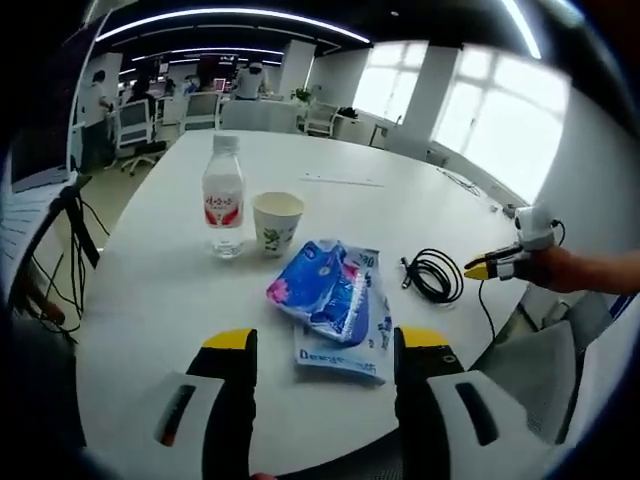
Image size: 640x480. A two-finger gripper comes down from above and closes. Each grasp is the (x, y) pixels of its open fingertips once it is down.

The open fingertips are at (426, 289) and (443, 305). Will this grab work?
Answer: No

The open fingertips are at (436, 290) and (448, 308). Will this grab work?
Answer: Yes

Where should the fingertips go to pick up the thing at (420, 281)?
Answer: [[409, 254], [427, 272]]

